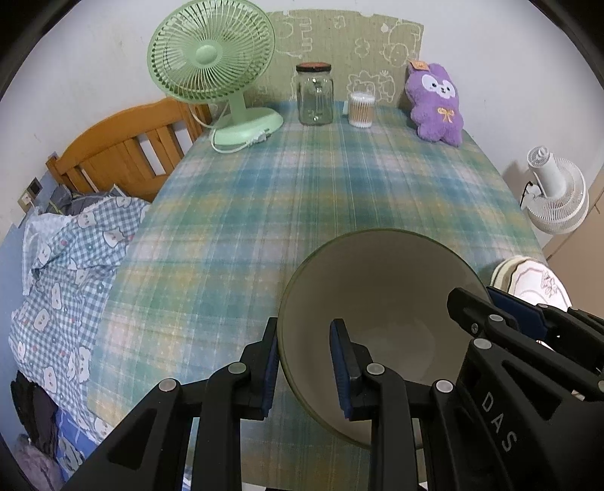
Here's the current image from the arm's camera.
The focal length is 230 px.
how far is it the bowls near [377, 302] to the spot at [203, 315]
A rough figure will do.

18 centimeters.

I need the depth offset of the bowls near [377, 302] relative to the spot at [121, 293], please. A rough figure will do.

-10 centimeters.

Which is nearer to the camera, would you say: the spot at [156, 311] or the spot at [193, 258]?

The spot at [156, 311].

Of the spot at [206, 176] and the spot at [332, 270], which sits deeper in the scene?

The spot at [206, 176].

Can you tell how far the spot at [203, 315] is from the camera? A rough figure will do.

23 centimeters.

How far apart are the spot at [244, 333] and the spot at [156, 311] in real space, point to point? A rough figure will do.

12 centimeters.

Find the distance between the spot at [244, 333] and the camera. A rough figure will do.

22 centimeters.

